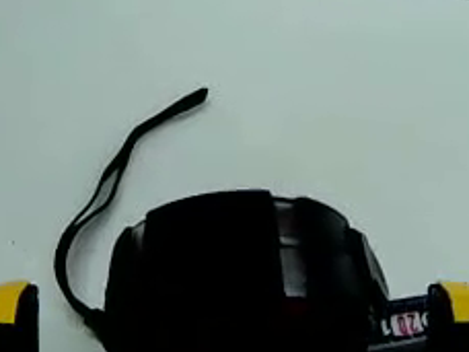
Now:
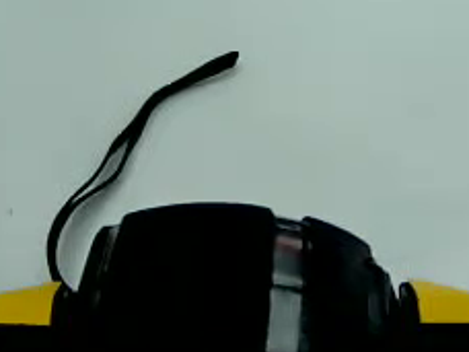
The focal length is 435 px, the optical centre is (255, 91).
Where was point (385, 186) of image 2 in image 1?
[351, 193]
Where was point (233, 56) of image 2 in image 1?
[203, 92]
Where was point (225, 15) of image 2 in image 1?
[190, 56]
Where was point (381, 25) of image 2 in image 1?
[331, 57]
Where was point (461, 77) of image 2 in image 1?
[407, 97]
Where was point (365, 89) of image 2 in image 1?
[322, 114]
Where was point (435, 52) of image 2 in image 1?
[381, 77]
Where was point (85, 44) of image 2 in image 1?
[63, 87]
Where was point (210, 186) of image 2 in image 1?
hidden
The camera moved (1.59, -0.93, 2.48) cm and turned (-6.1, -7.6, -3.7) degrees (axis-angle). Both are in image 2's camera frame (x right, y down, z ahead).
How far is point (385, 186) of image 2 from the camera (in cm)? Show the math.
Match in image 1: (351, 193)
Lens distortion: too large to triangulate
Depth ≈ 19.0 cm
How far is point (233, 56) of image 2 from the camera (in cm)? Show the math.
Match in image 1: (203, 92)
Lens distortion: small
With the camera's turn undone = (203, 92) rotated by (6.1, 7.6, 3.7) degrees = (262, 44)
Shift in x = 262 - 233 = 29 px
Pixels from centre = 262 - 255 = 7 px
Depth = (focal length · move right - pixels from centre · move ahead) / shift = (435 · 1.59 - 7 · 2.48) / 29 = (691.65 - 17.36) / 29 = 674.29 / 29 = 23.3 cm
